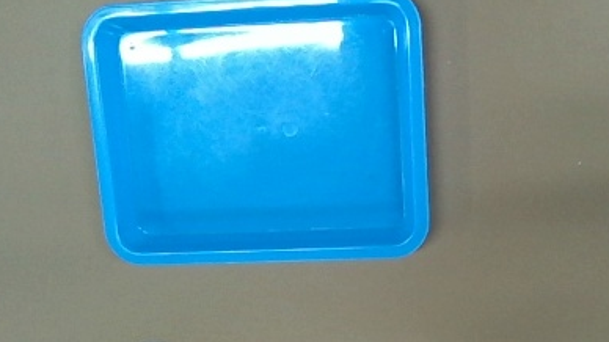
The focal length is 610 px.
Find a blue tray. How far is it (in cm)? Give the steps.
Position in the image: (261, 127)
Edges: (95, 137), (424, 120)
Size in pixels = √((424 - 95)² + (137 - 120)²) = 329 px
Actual size ≈ 33.2 cm
Depth = focal length · actual size / size in pixels = 610 · 33.2 / 329 = 61.6 cm
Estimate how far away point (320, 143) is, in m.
0.625
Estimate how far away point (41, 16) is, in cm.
61.9
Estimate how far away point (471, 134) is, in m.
0.617
